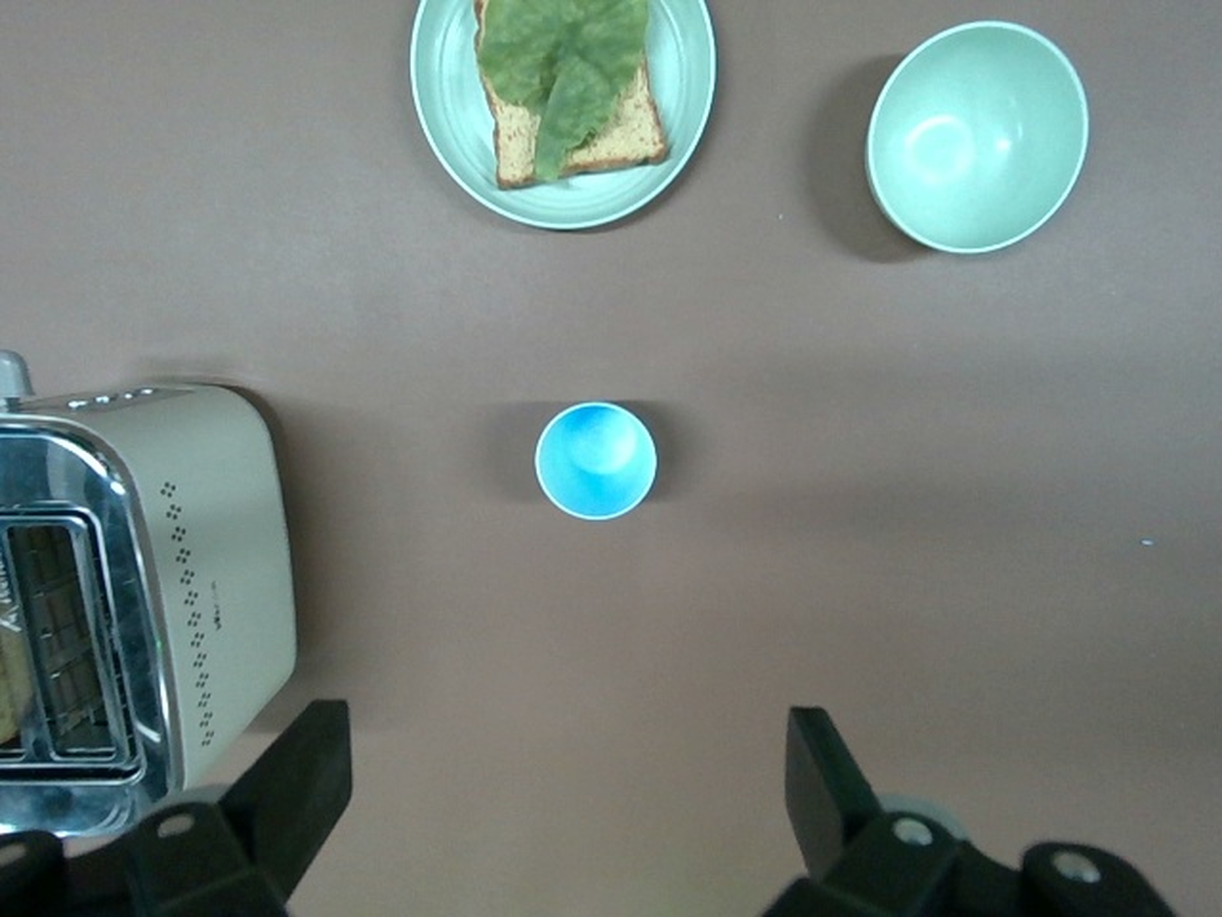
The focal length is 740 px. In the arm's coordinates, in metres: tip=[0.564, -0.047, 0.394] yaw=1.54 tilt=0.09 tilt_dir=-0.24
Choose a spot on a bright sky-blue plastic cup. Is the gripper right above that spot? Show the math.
Bright sky-blue plastic cup: pixel (596, 461)
Spot straight below the gripper: (613, 456)
Error right in the picture ≈ -0.013 m
Error up in the picture ≈ -0.004 m
Picture right, in the arm's axes = (cos(yaw), sin(yaw)) = (cos(1.54), sin(1.54)) = (0.031, 1.000)
Picture up, in the arm's axes = (-sin(yaw), cos(yaw)) = (-1.000, 0.031)
Move = error right × picture right + error up × picture up = -0.013 × (0.031, 1.000) + (-0.004) × (-1.000, 0.031) = (0.004, -0.013) m
New position = tip + move = (0.564, -0.047) + (0.004, -0.013) = (0.568, -0.060) m
Length of the move = √(0.004² + (-0.013)²) = 0.014 m
Lined up (within 0.02 m)? 0.014 < 0.02, so yes
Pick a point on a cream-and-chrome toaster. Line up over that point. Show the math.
Cream-and-chrome toaster: pixel (126, 593)
Spot straight below the gripper: (613, 456)
Error right in the picture ≈ -0.263 m
Error up in the picture ≈ -0.045 m
Picture right, in the arm's axes = (cos(yaw), sin(yaw)) = (cos(1.54), sin(1.54)) = (0.031, 1.000)
Picture up, in the arm's axes = (-sin(yaw), cos(yaw)) = (-1.000, 0.031)
Move = error right × picture right + error up × picture up = -0.263 × (0.031, 1.000) + (-0.045) × (-1.000, 0.031) = (0.037, -0.264) m
New position = tip + move = (0.564, -0.047) + (0.037, -0.264) = (0.601, -0.311) m
Length of the move = √(0.037² + (-0.264)²) = 0.267 m
Lined up before the move (within 0.02 m)? 0.267 ≥ 0.02, so no
